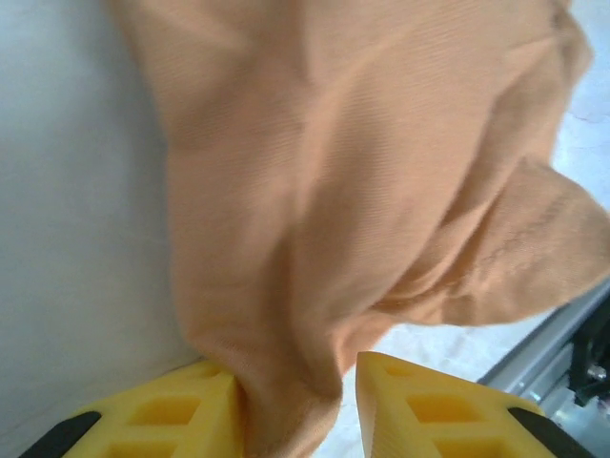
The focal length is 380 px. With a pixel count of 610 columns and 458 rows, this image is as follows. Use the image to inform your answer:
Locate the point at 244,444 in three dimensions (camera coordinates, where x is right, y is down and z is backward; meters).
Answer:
(-0.013, 0.050, -0.087)

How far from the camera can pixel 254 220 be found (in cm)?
8.3

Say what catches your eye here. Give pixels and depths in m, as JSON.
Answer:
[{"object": "t-shirt", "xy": [334, 190], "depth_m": 0.091}]

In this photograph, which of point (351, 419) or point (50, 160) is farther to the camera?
point (351, 419)

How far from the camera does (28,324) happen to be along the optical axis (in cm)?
7.0

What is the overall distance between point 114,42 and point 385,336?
0.12 m

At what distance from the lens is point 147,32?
0.07m

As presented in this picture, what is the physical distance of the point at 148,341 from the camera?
0.278ft

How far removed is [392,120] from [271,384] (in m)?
0.07

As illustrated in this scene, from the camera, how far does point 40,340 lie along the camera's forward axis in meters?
0.07

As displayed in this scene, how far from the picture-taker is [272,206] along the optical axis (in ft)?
0.28

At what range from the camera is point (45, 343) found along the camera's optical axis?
0.07 meters

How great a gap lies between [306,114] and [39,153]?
0.170 ft

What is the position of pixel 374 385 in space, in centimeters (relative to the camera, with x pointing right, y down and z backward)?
(1.5, 3.2, -7.7)

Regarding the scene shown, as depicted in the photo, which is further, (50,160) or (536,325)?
(536,325)

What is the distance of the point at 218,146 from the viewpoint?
7.8cm

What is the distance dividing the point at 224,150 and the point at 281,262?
29 mm

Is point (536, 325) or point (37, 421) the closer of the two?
point (37, 421)
